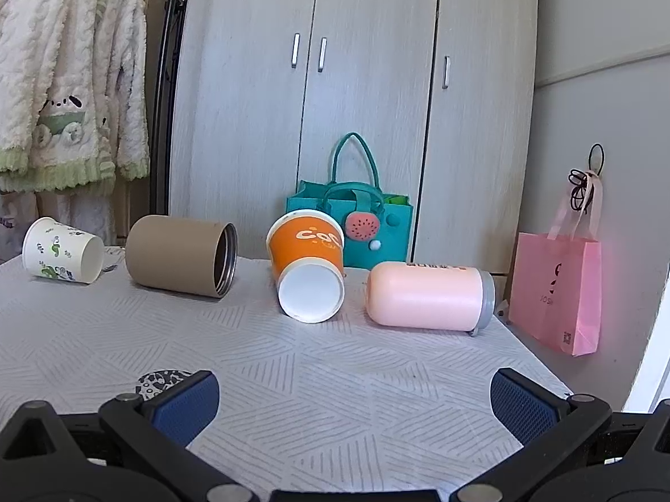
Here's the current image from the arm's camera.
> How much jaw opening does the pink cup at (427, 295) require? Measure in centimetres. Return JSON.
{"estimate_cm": 6}
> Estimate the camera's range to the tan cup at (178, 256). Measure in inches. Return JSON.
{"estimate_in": 15}
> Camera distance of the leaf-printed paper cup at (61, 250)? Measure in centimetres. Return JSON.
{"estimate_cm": 37}
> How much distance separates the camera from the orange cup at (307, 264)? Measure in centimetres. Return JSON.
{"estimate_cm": 36}
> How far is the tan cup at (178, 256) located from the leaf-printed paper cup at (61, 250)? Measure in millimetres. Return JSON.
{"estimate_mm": 139}
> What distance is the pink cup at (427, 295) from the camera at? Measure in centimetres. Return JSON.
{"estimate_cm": 37}
